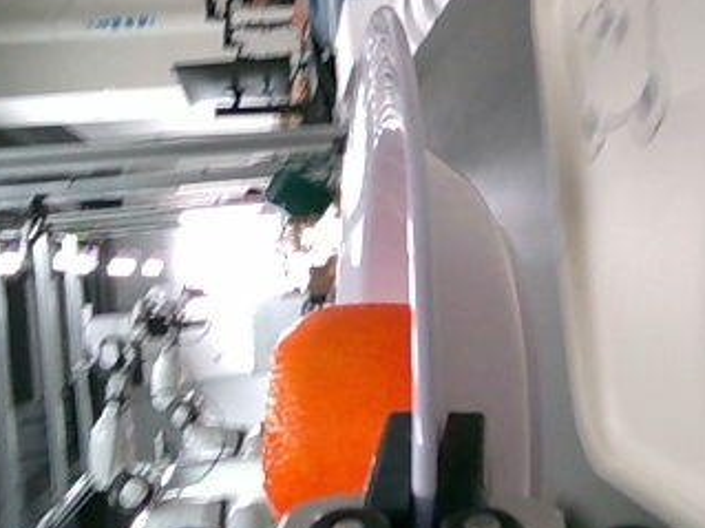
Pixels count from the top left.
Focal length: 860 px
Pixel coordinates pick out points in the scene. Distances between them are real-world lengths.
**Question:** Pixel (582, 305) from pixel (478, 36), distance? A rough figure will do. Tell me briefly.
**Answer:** Somewhere around 26 centimeters.

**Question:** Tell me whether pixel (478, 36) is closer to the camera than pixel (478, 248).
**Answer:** no

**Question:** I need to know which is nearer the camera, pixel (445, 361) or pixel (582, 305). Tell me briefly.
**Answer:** Looks like pixel (445, 361).

